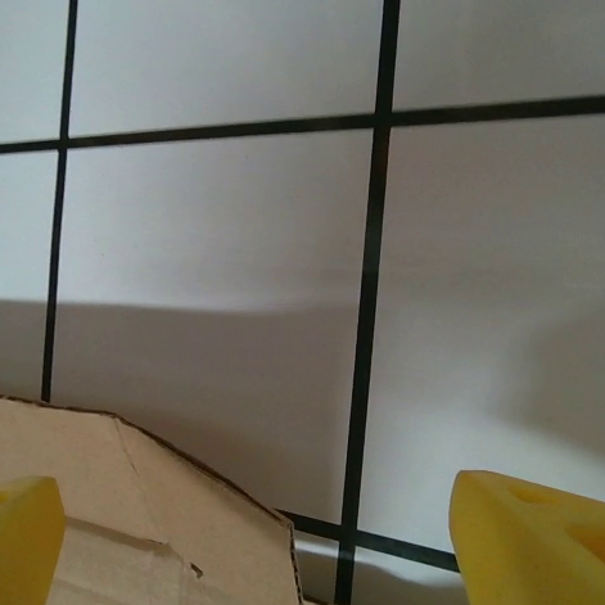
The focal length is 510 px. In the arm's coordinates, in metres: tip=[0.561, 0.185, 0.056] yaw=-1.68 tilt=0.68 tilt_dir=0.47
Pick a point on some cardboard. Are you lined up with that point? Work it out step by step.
Cardboard: pixel (165, 540)
Where the gripper would land if lowered straight down: (313, 462)
Error right in the image ≈ -0.044 m
Error up in the image ≈ -0.024 m
Image right, in the arm's axes = (cos(yaw), sin(yaw)) = (cos(-1.68), sin(-1.68)) = (-0.109, -0.994)
Image up, in the arm's axes = (-sin(yaw), cos(yaw)) = (0.994, -0.109)
Move = error right × image right + error up × image up = -0.044 × (-0.109, -0.994) + (-0.024) × (0.994, -0.109) = (-0.019, 0.046) m
Target = tip + move = (0.561, 0.185) + (-0.019, 0.046) = (0.542, 0.231) m
Distance to move = √((-0.019)² + 0.046²) = 0.050 m
Lined up (within 0.02 m)? 0.050 ≥ 0.02, so no
